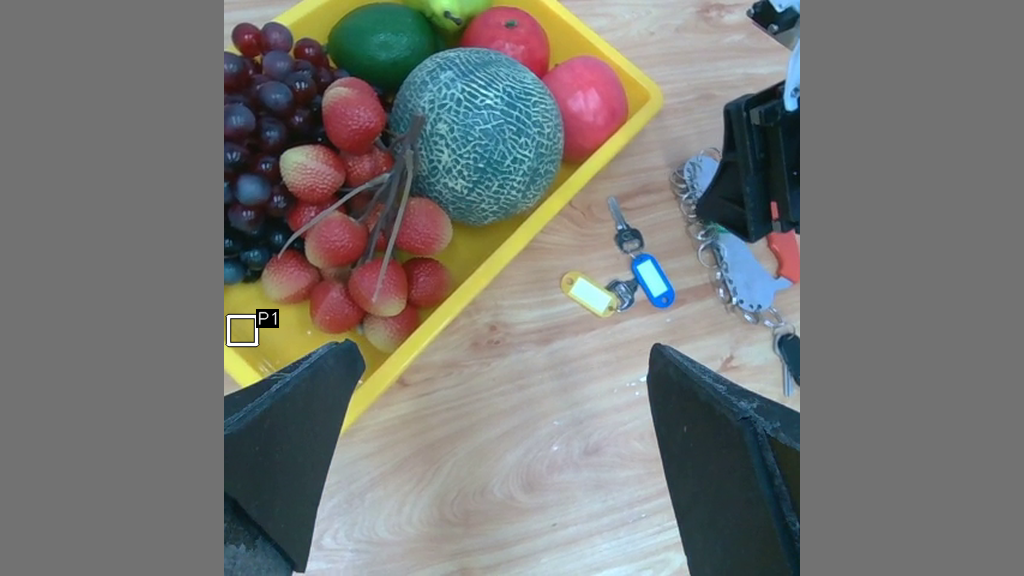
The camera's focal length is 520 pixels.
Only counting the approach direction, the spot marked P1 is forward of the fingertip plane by 124 millimetres.
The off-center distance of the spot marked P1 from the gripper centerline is 179 millimetres left.
